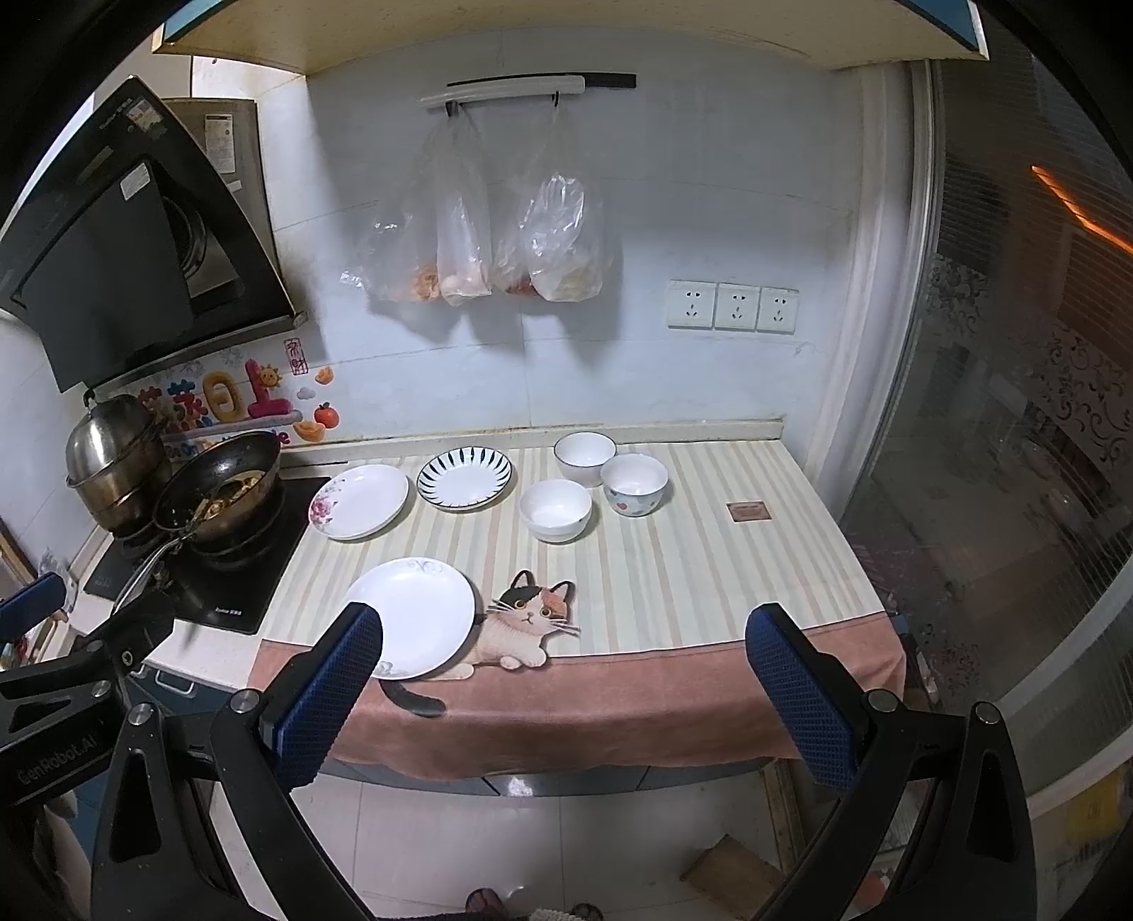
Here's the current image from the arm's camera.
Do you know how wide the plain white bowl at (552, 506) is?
11.8 cm.
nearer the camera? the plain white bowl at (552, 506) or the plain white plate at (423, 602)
The plain white plate.
